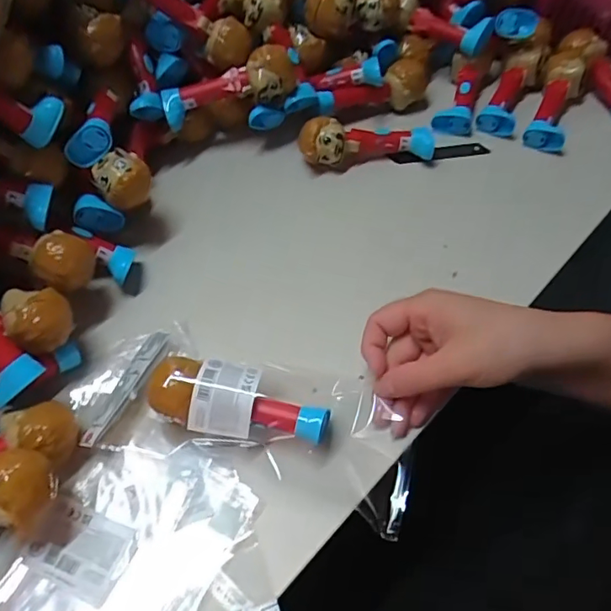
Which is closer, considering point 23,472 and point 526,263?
point 23,472

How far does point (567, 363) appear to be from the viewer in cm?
33.8

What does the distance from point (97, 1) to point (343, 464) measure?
0.415m

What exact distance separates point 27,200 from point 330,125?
0.270 metres

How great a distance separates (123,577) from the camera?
0.323 m

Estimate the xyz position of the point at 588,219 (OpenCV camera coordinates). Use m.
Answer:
(0.300, -0.092, 0.565)

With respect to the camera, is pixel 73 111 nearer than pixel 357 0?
Yes

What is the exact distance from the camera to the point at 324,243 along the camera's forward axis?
0.565 m

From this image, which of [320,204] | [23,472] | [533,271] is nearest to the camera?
[23,472]

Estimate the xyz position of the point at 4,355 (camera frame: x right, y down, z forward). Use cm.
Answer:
(-19.0, 3.2, 33.6)

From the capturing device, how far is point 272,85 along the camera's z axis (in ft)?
1.609

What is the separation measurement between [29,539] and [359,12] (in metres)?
0.552

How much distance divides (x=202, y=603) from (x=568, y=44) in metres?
0.631

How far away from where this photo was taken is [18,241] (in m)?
0.386

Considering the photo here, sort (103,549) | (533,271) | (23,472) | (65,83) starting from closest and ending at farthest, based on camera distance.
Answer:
(23,472) < (103,549) < (65,83) < (533,271)

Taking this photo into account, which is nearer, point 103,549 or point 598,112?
point 103,549

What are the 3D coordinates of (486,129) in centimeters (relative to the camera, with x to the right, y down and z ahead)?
(18.5, -18.0, 54.3)

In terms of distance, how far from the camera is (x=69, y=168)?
16.26 inches

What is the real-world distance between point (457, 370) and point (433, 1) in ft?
1.609

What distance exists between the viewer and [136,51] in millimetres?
487

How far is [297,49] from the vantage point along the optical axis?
0.530m

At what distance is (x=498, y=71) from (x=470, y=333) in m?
0.409

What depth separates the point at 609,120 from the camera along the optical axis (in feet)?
1.806
